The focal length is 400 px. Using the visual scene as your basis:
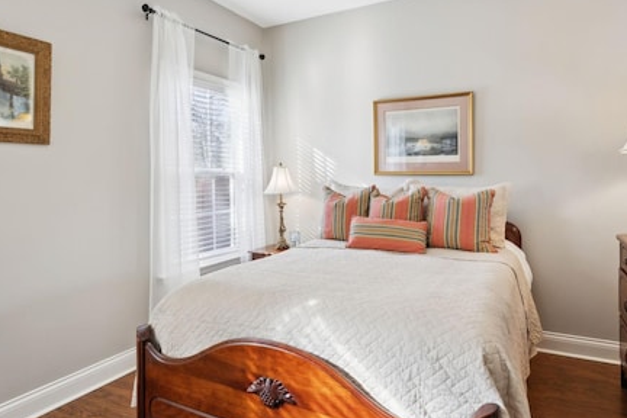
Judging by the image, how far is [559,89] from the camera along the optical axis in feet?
8.48

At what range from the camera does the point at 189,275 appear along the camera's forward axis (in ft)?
9.59

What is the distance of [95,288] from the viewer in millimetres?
2517

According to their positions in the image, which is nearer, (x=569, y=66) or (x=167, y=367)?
(x=167, y=367)

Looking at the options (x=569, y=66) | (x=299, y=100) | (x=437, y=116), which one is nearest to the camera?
(x=569, y=66)

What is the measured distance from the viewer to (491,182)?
113 inches

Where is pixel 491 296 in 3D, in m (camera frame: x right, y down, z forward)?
(0.68, 0.33, 1.54)

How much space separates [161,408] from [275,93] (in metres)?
2.84

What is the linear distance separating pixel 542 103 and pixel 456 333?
212 centimetres

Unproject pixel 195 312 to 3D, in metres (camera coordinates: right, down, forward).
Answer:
(-0.47, 0.41, 1.69)

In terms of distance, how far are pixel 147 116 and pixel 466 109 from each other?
2261mm

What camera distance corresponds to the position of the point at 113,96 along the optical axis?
8.29ft

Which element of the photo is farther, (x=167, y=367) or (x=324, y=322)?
(x=167, y=367)

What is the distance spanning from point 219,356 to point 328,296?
1.49 ft

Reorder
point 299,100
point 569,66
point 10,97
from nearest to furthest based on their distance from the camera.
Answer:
point 10,97, point 569,66, point 299,100

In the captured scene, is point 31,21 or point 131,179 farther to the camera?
point 131,179

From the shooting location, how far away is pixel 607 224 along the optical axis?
8.31ft

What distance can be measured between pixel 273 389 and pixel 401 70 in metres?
2.57

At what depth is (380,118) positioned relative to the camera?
3.25 m

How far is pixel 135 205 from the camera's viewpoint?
8.86 ft

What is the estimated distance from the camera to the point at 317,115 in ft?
11.8

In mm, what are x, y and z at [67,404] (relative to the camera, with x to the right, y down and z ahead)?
(-1326, 1046, 2358)

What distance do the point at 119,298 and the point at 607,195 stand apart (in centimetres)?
318
